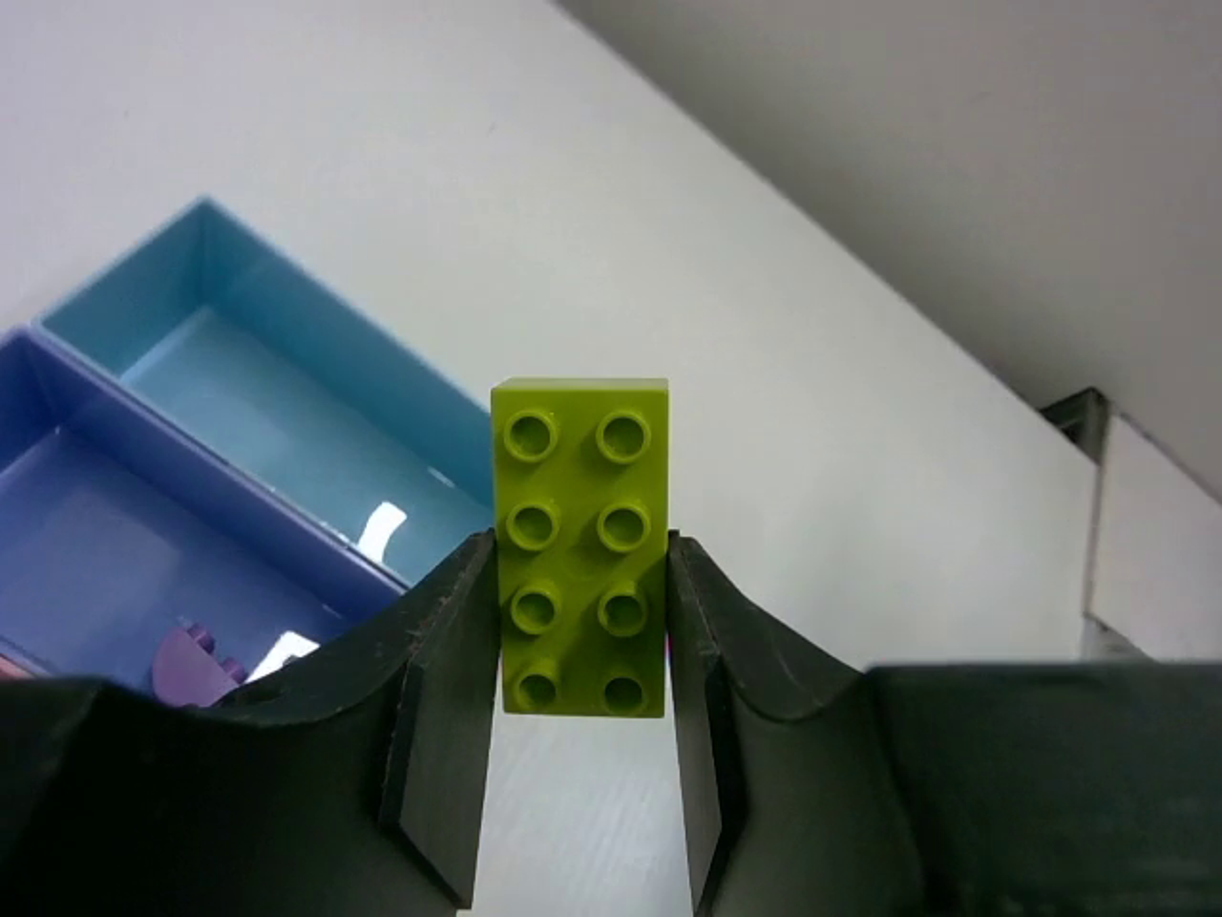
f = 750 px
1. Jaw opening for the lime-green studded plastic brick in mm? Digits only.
30
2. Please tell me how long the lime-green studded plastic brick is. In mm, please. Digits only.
62
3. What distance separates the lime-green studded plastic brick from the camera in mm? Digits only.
129
